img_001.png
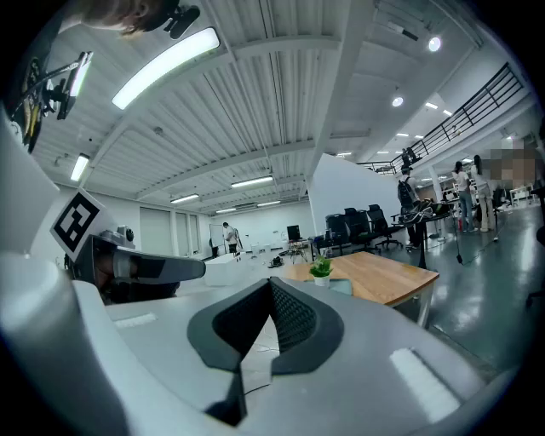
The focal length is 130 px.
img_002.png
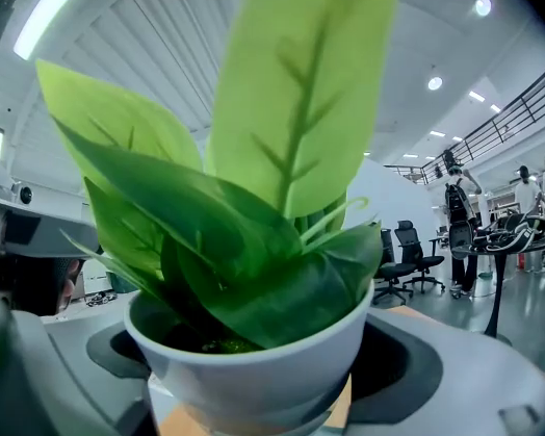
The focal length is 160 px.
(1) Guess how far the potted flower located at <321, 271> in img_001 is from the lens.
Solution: It's 0.77 meters away.
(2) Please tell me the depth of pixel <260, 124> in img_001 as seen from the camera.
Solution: That's 1.90 meters.
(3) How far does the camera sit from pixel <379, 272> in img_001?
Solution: Its depth is about 0.75 meters.
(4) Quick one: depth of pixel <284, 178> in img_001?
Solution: 4.39 meters, roughly.
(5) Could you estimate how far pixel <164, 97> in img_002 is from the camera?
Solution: That's 1.37 meters.
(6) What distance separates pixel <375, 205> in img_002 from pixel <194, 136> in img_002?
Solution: That's roughly 4.29 meters.
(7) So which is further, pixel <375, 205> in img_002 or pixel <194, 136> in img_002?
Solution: The farther one is pixel <375, 205> in img_002.
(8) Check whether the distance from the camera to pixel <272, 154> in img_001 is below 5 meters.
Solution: yes
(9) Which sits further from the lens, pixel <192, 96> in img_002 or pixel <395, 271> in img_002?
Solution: Pixel <395, 271> in img_002 is deeper.
